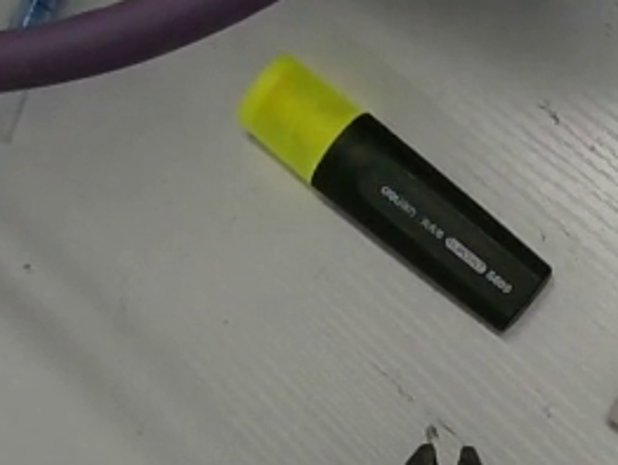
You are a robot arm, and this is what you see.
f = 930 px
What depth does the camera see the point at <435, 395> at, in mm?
272 mm.

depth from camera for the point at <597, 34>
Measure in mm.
274 mm.

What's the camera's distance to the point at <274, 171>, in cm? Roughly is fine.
30 cm.

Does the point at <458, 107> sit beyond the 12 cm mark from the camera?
Yes.

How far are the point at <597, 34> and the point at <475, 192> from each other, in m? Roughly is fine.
0.06 m.

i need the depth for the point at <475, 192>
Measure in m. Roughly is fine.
0.28 m.

